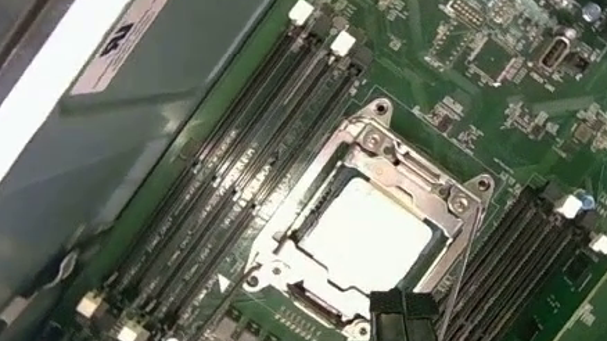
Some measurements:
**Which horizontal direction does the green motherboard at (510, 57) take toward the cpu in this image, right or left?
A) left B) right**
A

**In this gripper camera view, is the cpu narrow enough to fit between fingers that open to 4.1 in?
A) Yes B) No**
A

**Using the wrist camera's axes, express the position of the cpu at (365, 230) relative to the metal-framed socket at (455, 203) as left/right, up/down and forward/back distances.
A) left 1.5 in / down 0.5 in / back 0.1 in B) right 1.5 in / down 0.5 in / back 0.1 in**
A

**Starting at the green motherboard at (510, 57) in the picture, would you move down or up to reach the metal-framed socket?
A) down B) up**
A

